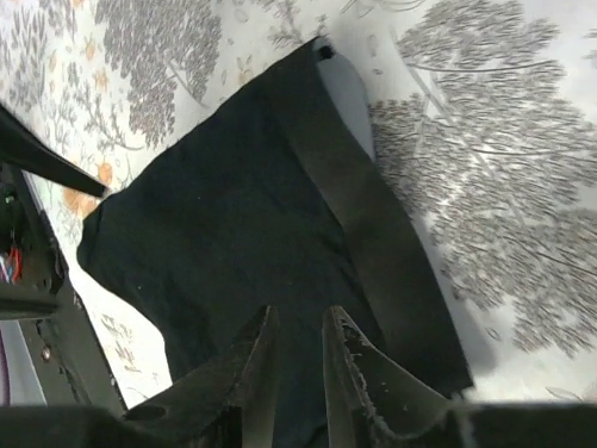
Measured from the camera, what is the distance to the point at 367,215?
0.20 metres

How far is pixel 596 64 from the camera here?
15.9cm

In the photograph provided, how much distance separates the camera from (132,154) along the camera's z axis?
1.142 ft

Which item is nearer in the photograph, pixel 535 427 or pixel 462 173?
pixel 535 427

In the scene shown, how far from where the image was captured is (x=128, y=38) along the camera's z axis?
0.35m

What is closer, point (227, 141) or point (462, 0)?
point (462, 0)

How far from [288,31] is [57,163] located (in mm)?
121

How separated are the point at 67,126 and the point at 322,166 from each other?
11.31 inches

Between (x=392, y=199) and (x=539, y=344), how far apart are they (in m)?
0.07

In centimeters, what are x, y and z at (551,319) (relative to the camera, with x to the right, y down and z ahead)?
(8.4, 3.2, 16.8)

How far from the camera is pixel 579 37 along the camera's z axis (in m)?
0.16

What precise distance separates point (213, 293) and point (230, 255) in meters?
0.03

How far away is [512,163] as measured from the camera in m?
0.18

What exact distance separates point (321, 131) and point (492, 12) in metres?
0.07

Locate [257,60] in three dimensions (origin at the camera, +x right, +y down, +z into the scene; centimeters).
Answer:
(-2.0, -8.2, 26.2)

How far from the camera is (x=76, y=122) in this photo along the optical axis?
40.5cm

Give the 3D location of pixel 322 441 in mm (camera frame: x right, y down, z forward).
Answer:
(11, 100, 230)

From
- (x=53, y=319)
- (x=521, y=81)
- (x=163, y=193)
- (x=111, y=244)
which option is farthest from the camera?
(x=53, y=319)

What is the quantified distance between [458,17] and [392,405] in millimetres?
159

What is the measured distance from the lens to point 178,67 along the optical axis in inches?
12.21

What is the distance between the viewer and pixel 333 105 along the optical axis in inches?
8.15

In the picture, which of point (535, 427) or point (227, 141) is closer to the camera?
point (535, 427)

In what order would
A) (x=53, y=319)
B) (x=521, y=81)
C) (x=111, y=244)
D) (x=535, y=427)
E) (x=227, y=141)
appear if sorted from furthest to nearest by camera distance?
(x=53, y=319) > (x=111, y=244) > (x=227, y=141) > (x=521, y=81) > (x=535, y=427)
